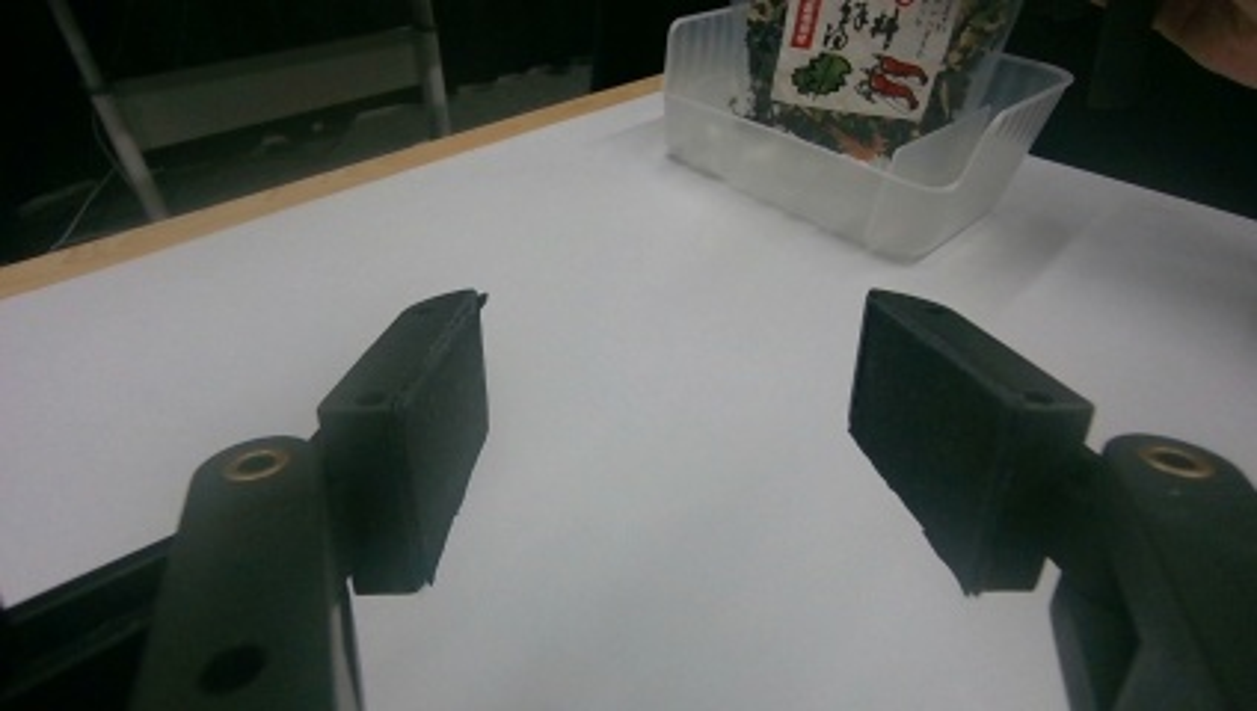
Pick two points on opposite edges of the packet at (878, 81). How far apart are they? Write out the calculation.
Actual span ~ 14.1 cm
Edge pixels: (751, 81), (979, 81)
Span in pixels = 979 - 751 = 228 px
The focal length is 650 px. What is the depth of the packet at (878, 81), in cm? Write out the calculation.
Distance from the camera = focal length * actual span / span in pixels = 650 * 14.1 / 228 = 40.2 cm
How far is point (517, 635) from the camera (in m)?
0.206
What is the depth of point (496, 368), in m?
0.304
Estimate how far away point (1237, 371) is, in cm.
33.0
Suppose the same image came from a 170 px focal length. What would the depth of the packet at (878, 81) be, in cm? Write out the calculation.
Distance from the camera = focal length * actual span / span in pixels = 170 * 14.1 / 228 = 10.5 cm
